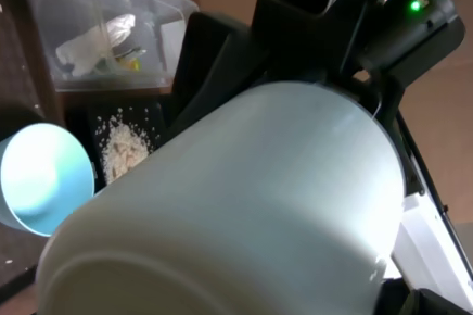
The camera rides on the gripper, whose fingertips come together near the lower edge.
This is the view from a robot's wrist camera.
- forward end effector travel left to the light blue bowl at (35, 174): 0.292 m
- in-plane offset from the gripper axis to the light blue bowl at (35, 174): 0.244 m left / 0.093 m down
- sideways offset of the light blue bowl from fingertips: 0.244 m left
